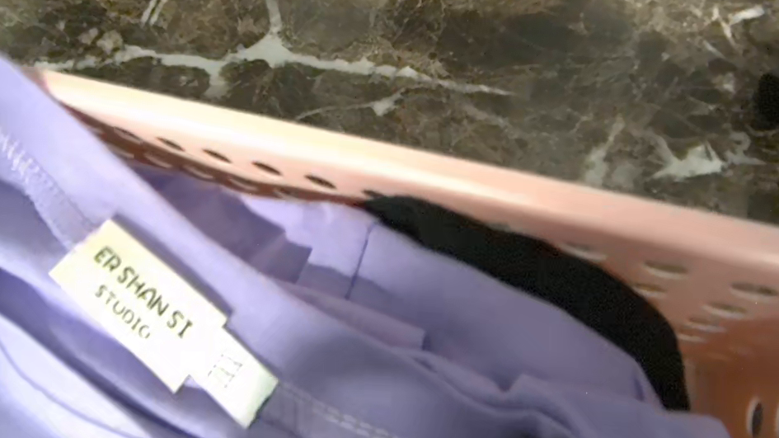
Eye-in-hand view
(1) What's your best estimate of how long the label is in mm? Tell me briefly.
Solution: Roughly 52 millimetres at its longest.
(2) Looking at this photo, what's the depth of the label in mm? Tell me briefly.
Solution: 120 millimetres.
